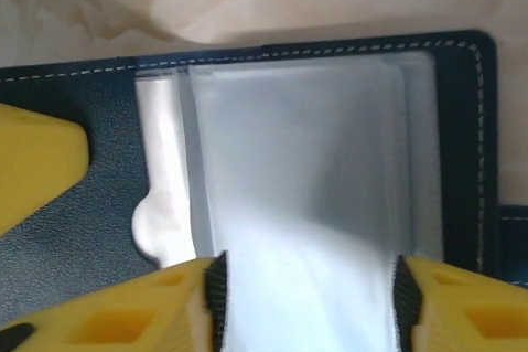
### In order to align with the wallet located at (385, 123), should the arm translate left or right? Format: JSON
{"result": "right"}

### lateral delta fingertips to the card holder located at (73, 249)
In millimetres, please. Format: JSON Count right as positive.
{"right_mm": -80}

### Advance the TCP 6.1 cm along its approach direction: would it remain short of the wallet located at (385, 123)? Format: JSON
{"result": false}

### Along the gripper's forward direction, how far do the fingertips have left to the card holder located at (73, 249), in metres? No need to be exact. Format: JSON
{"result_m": 0.04}

